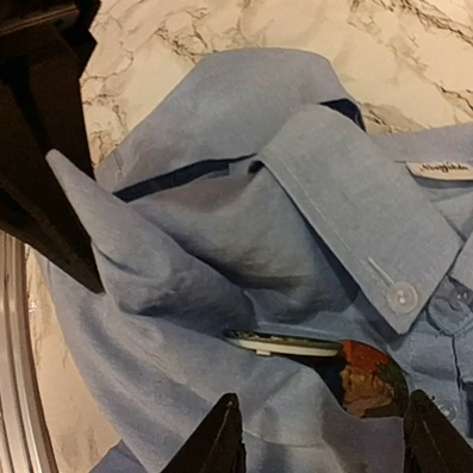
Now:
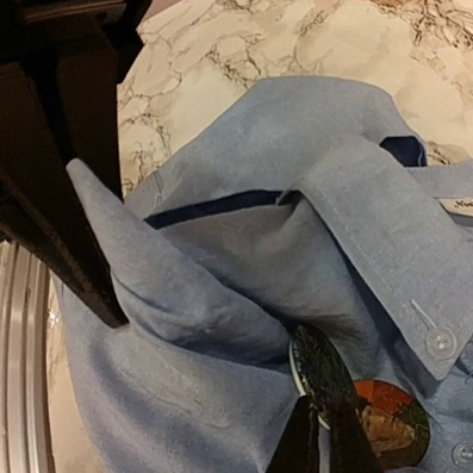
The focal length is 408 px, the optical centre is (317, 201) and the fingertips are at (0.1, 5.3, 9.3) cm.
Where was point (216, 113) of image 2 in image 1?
[167, 90]
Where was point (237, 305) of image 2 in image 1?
[197, 271]
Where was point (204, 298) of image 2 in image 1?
[168, 262]
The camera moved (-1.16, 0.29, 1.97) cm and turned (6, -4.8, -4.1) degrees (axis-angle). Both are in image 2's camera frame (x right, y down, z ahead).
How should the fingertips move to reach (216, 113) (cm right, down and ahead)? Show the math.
In image 1: (167, 90)
Lens distortion: too large to triangulate
Depth by eye ≈ 30.6 cm
Right of the camera ≈ -7.9 cm
Down from the camera ≈ -6.9 cm
Offset = (right, down, depth) - fingertips = (-7.9, -6.9, 30.6) - (0.1, 5.3, 9.3) = (-8.0, -12.2, 21.3) cm
Between the fingers? no
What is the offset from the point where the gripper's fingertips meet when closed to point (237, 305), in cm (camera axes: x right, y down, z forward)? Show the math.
In image 1: (197, 271)
Lens distortion: too large to triangulate
Depth by eye ≈ 10.9 cm
Right of the camera = (x - centre x) * depth / focal length = (237 - 317) * 10.9 / 408 = -2.1 cm
Down from the camera = (y - centre y) * depth / focal length = (305 - 201) * 10.9 / 408 = 2.8 cm
Offset = (right, down, depth) - fingertips = (-2.1, 2.8, 10.9) - (0.1, 5.3, 9.3) = (-2.2, -2.5, 1.6) cm
Between the fingers? no
